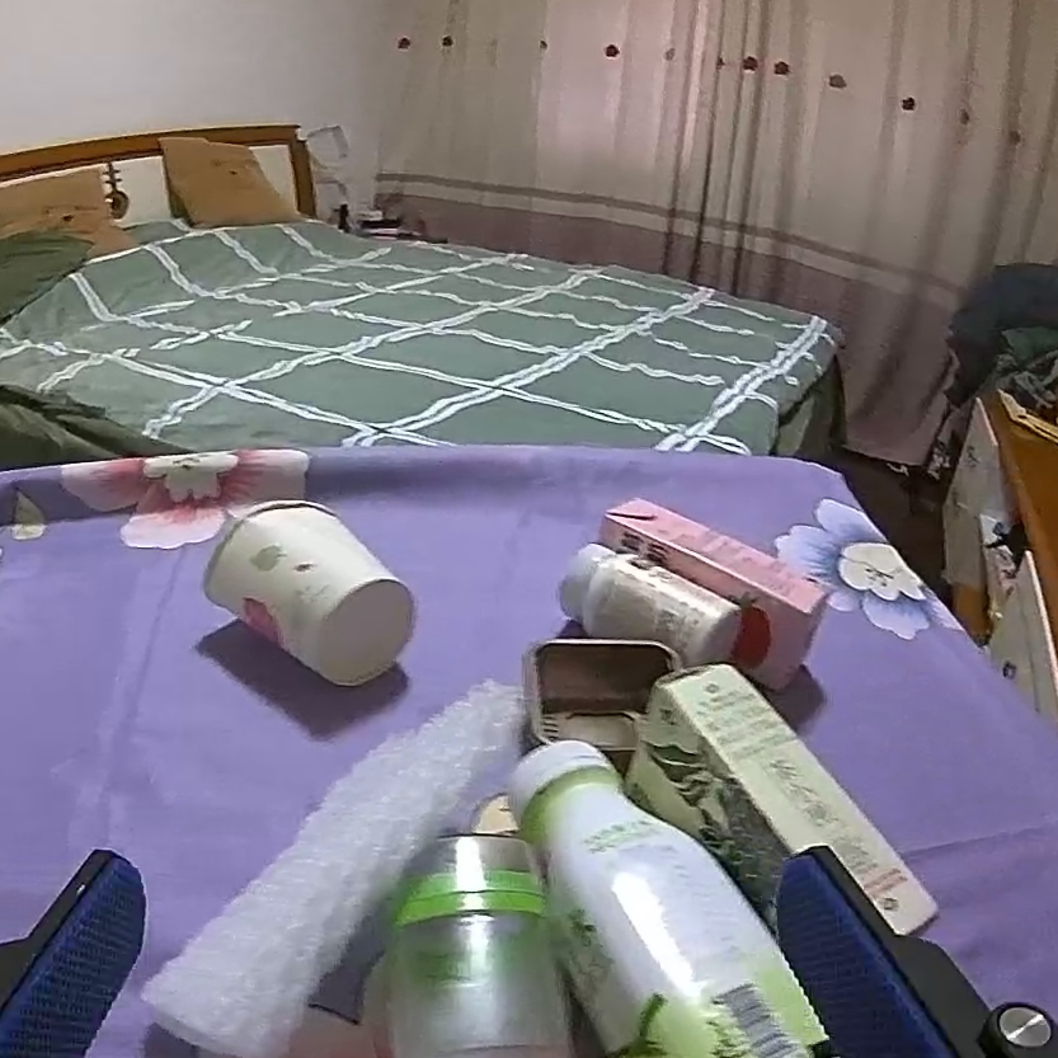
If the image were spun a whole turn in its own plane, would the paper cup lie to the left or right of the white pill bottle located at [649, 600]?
Left
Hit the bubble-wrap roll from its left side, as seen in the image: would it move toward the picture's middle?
Yes
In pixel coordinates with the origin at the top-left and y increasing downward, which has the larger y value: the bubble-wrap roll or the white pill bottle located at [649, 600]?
The bubble-wrap roll
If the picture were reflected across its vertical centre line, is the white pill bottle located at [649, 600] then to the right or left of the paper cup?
Left
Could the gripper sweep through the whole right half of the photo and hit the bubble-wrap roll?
No
